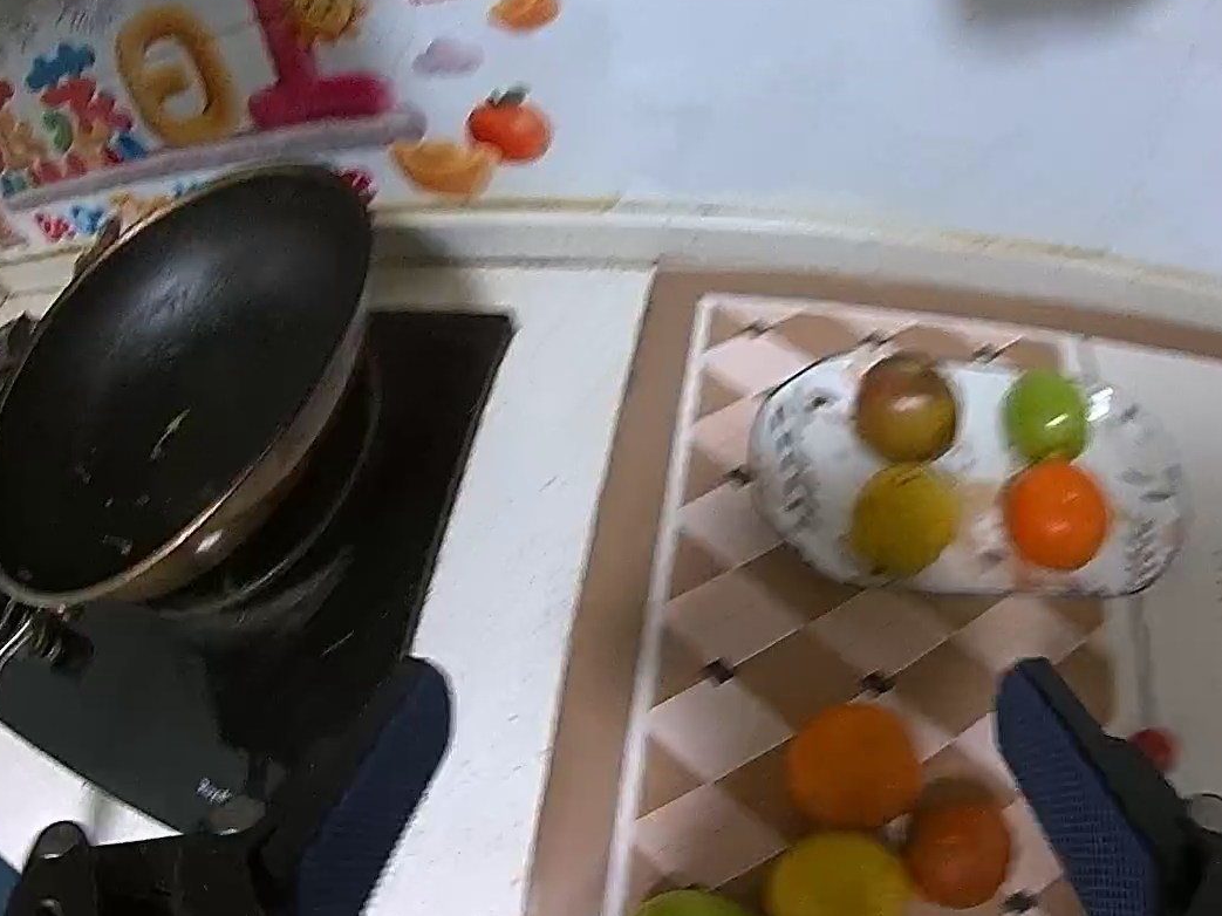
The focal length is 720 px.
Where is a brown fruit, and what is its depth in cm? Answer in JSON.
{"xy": [903, 404], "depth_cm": 38.7}
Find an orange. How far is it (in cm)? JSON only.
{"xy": [1056, 512], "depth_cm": 35.6}
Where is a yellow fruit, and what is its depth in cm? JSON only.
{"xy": [834, 894], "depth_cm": 25.7}
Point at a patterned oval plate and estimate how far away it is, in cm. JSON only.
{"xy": [784, 471], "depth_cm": 41.5}
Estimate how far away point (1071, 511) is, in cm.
35.5
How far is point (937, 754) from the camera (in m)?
0.340
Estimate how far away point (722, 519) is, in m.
0.417
